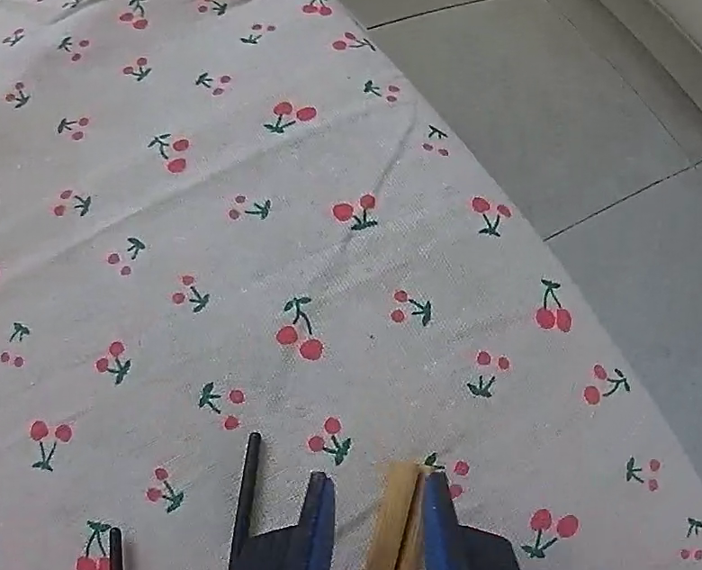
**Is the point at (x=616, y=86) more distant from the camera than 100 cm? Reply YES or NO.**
NO

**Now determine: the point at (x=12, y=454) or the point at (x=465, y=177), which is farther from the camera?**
point at (x=465, y=177)

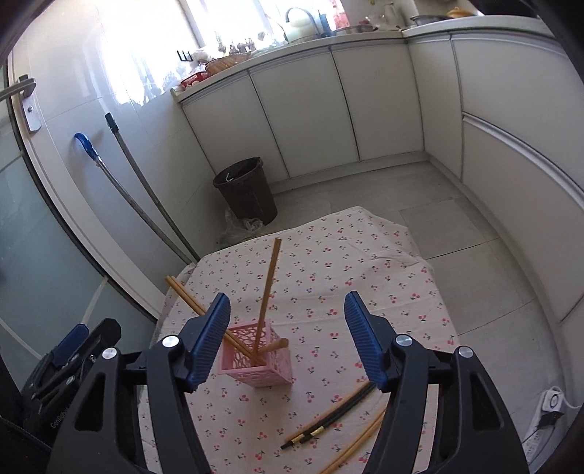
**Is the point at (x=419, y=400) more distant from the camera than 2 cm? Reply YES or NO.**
YES

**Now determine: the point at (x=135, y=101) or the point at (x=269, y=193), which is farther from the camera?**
point at (x=269, y=193)

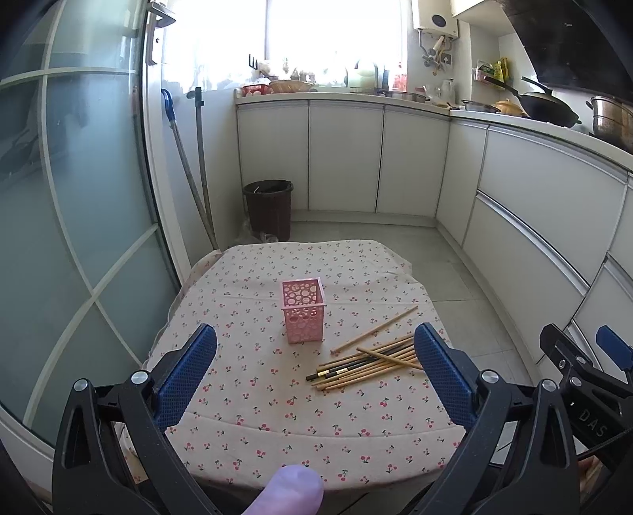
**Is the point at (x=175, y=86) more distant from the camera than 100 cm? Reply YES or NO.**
NO

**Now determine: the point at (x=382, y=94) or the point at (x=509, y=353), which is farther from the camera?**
point at (x=382, y=94)

